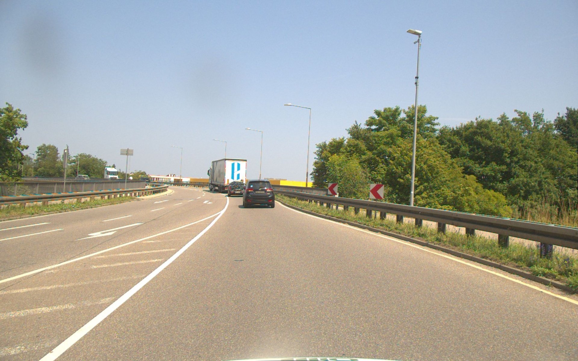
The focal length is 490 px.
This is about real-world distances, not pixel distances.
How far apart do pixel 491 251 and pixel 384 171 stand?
26.9 metres

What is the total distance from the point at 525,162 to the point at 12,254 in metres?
40.4

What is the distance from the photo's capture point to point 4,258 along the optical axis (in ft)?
30.7

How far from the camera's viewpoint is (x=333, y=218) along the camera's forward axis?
19403mm

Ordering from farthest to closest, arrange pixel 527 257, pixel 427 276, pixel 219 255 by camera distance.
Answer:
pixel 219 255
pixel 527 257
pixel 427 276

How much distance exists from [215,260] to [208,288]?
8.22 ft

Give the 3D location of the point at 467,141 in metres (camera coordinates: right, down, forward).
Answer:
(15.08, -2.99, 42.26)

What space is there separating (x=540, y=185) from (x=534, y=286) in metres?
36.8

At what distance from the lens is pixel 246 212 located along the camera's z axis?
24.1 metres

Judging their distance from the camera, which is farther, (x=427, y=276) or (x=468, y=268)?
(x=468, y=268)

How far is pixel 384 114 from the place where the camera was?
47722mm

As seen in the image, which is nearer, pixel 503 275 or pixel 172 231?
pixel 503 275

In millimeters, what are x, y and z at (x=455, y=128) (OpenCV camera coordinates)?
(14958, -4357, 45010)

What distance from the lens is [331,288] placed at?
7.10m

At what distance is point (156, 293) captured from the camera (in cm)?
658

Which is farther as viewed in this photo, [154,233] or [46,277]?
[154,233]

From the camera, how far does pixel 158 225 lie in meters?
16.7

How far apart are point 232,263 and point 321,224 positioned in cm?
863

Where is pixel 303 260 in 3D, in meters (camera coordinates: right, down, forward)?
(0.18, 1.54, 9.44)

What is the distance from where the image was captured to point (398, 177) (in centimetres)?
3362

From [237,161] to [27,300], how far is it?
5120 centimetres

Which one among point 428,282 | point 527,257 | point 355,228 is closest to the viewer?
point 428,282

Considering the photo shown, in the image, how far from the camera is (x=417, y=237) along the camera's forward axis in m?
12.5
